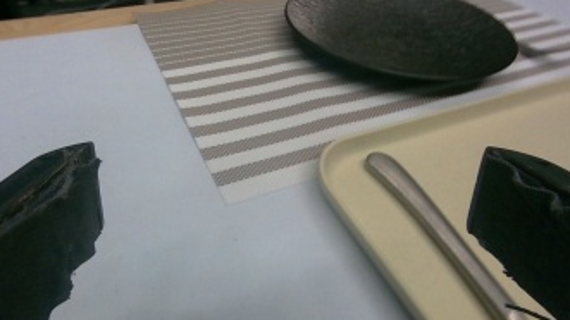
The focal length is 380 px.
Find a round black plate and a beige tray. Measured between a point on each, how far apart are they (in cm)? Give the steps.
Round black plate: pixel (403, 30), depth ~ 36.9 cm
Beige tray: pixel (550, 123), depth ~ 27.3 cm
Difference in the image plane ~ 11.9 cm
Depth difference = 36.9 - 27.3 = 9.6 cm
Distance = sqrt(difference in the image plane**2 + depth difference**2) = sqrt(11.9**2 + 9.6**2) = 15.3 cm
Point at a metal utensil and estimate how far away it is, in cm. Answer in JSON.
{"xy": [383, 166], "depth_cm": 22.5}
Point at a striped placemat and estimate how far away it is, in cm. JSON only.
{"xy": [271, 102], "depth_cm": 28.2}
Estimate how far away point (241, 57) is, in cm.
33.0
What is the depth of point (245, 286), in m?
0.173
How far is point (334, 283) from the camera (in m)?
0.176
